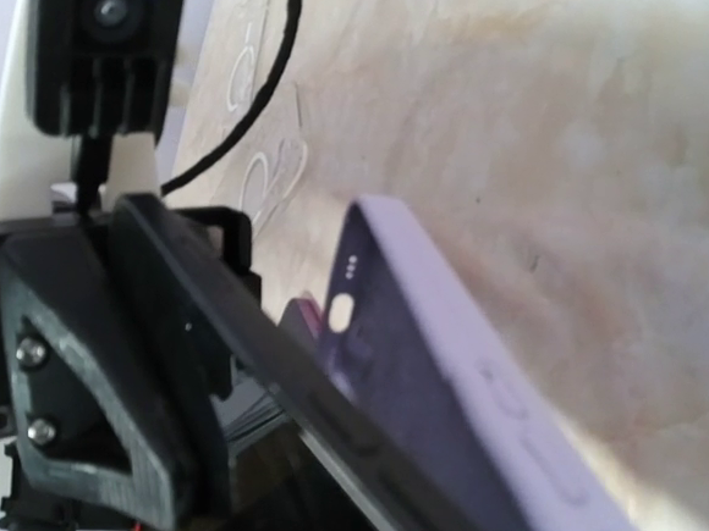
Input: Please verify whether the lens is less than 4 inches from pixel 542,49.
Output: No.
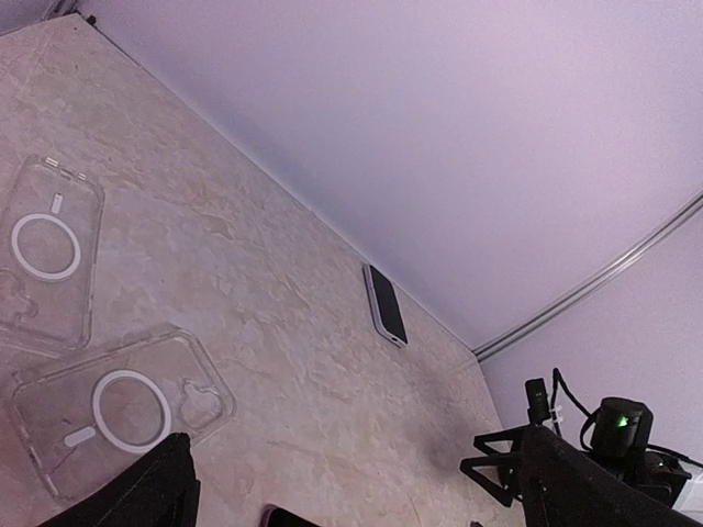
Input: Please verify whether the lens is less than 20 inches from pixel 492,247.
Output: No.
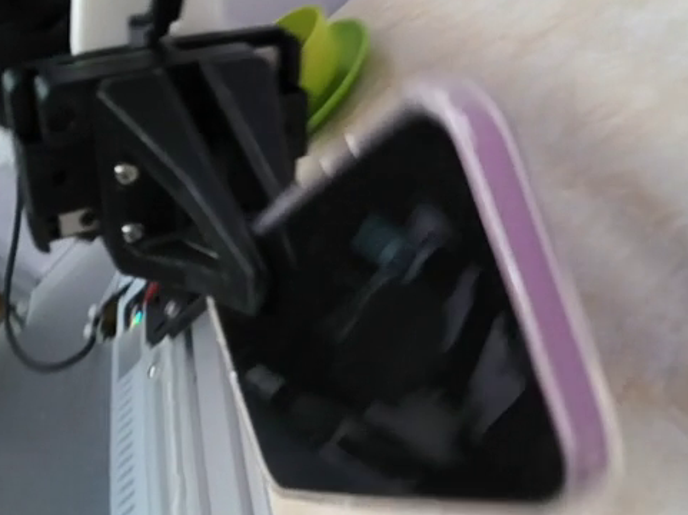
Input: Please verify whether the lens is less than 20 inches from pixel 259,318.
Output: Yes.
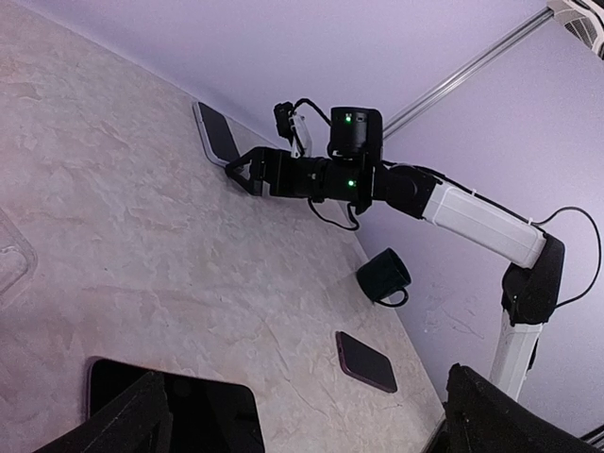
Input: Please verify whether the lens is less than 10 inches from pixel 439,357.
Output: No.
